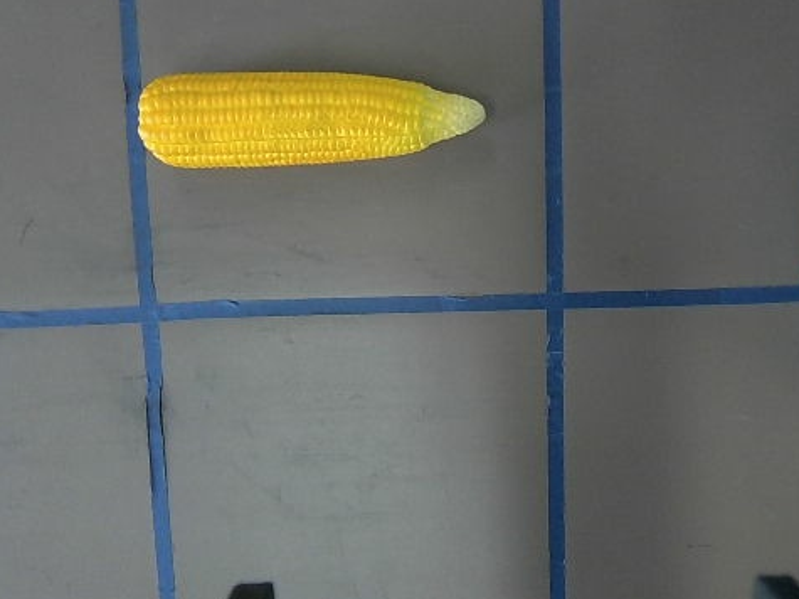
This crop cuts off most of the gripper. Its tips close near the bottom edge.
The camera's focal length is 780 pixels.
Expressed in the hand's own frame, the displacement to the corn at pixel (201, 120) is 141 millimeters left, 134 millimeters up and 261 millimeters forward.
